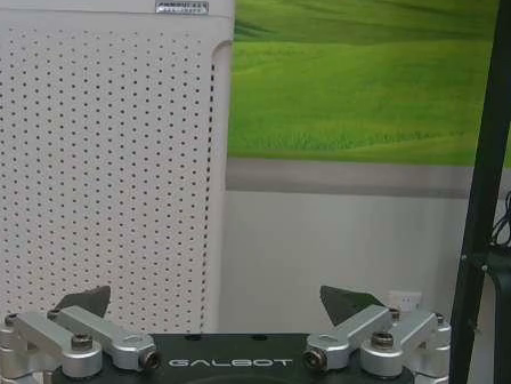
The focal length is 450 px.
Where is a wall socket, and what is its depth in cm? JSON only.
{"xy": [413, 300], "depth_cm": 119.8}
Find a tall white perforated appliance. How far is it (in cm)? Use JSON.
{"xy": [38, 121], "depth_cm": 62.7}
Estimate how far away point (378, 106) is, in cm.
111.5
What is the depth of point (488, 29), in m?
1.069
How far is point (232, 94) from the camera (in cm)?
112.4
